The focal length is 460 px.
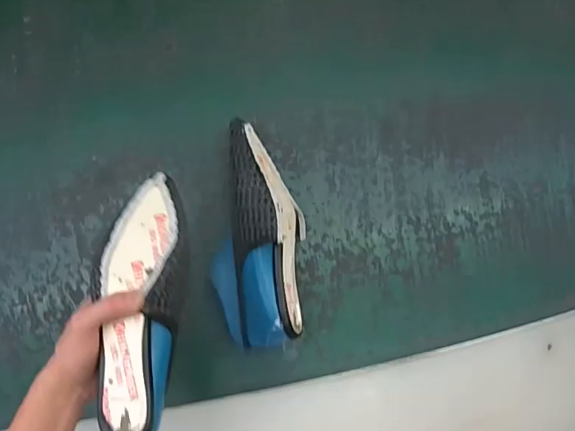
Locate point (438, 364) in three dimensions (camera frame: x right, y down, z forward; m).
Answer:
(0.202, 0.184, 0.548)

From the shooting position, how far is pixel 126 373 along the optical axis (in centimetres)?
36.2

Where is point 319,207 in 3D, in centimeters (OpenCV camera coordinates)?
(4.3, -1.1, 61.0)

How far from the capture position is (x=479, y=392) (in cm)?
54.4

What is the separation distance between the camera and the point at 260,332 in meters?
0.52

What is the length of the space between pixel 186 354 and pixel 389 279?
0.29 metres

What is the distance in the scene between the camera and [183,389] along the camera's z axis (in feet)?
1.93

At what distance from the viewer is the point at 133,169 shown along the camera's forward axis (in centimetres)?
59.7

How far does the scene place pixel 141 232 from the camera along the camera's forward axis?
0.42m

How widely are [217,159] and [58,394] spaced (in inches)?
14.55

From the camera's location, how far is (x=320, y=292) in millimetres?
589

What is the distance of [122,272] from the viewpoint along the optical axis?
392 millimetres

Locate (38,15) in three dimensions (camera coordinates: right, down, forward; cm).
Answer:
(-40.1, -36.5, 64.1)

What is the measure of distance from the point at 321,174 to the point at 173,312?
0.30m

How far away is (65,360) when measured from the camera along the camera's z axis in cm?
35.6
